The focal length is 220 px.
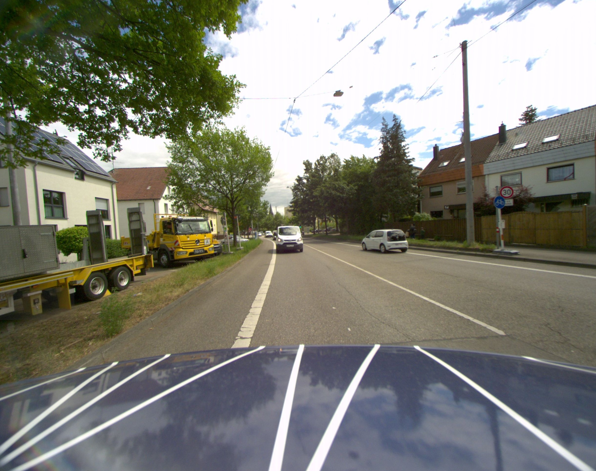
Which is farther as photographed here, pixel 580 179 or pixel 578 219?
pixel 580 179

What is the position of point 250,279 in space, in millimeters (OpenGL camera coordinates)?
(-1663, -1564, -8030)

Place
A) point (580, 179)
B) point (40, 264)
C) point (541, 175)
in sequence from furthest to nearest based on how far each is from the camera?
point (541, 175) → point (580, 179) → point (40, 264)

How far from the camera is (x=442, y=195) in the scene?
2673cm

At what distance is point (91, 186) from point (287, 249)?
21.2m

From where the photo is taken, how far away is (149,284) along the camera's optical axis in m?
7.98

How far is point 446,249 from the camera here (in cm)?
1301

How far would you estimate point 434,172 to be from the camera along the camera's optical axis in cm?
2434

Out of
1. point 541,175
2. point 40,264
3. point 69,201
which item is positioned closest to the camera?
point 40,264

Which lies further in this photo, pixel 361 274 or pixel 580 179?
pixel 580 179

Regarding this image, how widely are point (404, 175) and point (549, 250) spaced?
45.9ft

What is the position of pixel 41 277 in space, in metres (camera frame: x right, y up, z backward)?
(-5.49, -0.89, -4.91)

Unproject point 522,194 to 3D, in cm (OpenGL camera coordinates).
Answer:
(1884, 342, -1829)

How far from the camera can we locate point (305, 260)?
12.4 m

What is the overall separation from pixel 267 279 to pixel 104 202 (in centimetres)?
2556

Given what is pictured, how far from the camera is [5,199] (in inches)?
670

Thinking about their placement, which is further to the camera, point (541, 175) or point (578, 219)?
point (541, 175)

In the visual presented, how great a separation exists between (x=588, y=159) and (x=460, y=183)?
7940mm

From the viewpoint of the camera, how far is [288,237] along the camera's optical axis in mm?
15991

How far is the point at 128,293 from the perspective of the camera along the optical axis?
6834 mm

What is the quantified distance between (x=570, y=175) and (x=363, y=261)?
1857cm

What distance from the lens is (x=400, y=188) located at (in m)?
24.4

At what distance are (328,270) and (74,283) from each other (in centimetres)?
774
